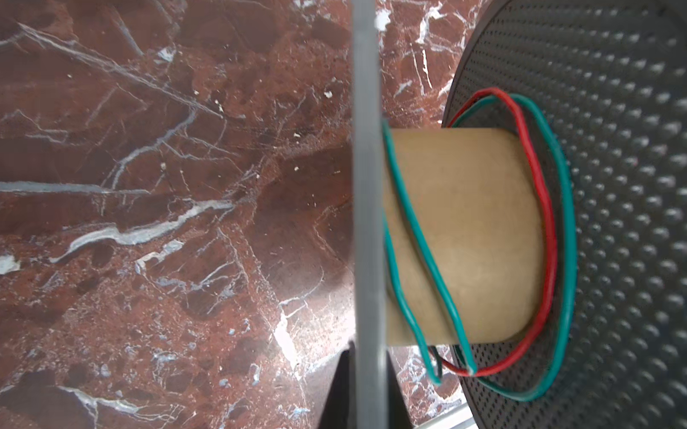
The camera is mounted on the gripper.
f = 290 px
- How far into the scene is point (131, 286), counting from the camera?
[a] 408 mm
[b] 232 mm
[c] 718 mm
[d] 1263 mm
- [b] 232 mm
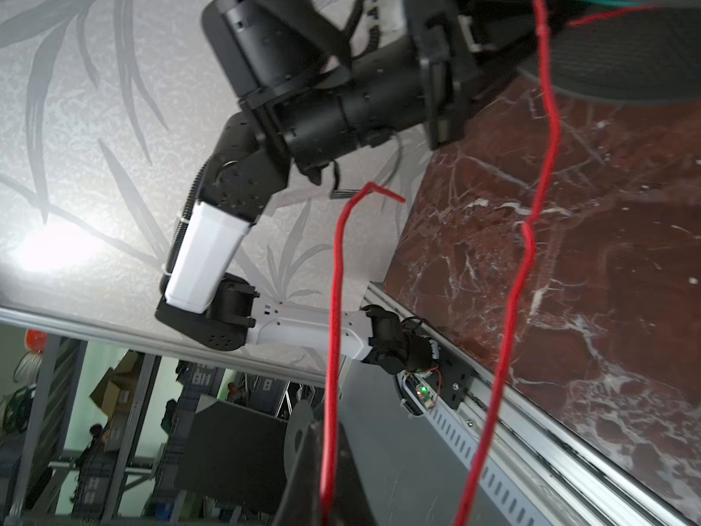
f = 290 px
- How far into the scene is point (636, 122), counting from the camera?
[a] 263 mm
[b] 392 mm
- [b] 392 mm
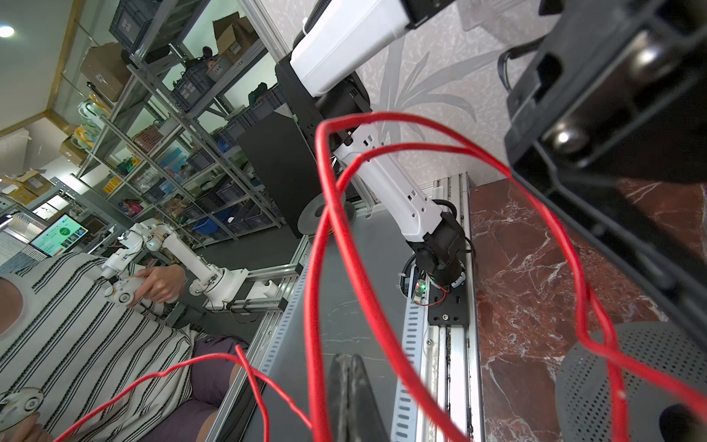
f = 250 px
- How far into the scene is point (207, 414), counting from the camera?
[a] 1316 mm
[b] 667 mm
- [b] 667 mm
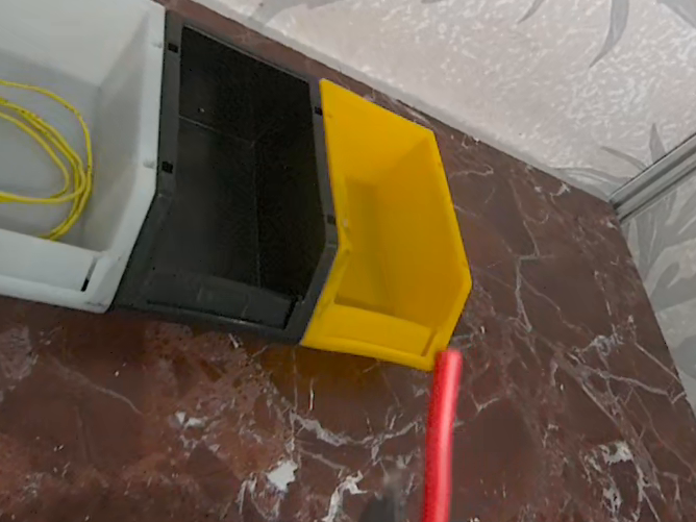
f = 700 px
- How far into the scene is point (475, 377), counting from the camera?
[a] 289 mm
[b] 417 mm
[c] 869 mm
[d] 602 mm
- [d] 602 mm
